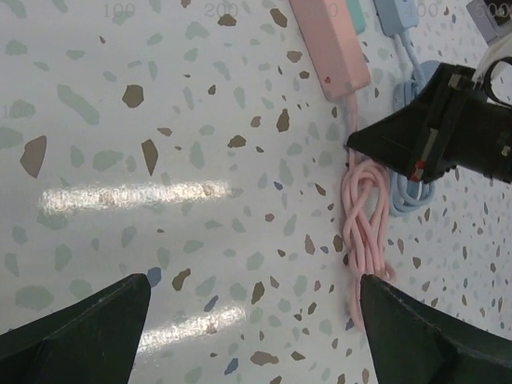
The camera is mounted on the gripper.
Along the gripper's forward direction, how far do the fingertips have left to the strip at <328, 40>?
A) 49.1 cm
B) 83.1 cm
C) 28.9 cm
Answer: C
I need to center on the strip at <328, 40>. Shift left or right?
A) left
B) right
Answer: B
